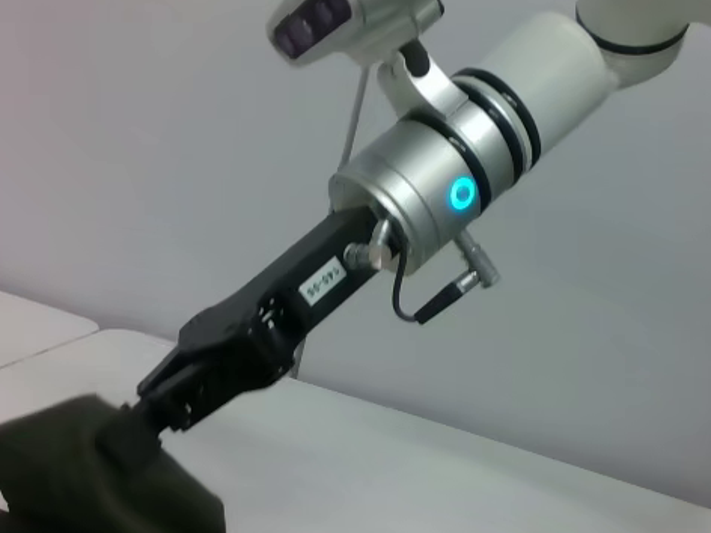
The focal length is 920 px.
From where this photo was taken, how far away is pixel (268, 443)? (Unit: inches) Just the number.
26.3
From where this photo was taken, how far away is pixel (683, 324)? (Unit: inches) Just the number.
29.9
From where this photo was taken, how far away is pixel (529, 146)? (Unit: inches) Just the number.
17.7
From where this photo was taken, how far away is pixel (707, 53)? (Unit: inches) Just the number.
28.5
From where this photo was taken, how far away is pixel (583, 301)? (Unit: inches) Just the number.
30.4
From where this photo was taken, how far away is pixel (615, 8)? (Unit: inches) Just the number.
17.1
